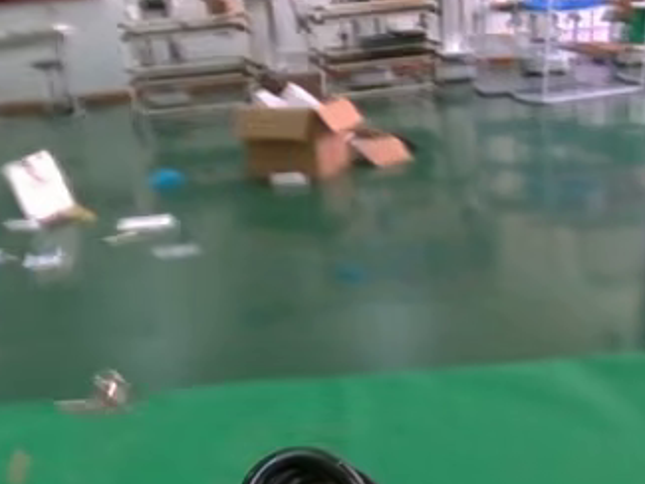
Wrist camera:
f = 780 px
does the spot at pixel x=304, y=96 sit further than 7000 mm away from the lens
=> no
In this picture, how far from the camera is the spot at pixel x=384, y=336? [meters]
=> 2.539 m
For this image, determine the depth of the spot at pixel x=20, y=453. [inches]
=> 27.6 in
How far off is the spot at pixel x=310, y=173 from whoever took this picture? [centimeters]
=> 439.9 cm
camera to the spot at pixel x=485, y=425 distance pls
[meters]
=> 0.673 m
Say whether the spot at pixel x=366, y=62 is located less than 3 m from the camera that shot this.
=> no
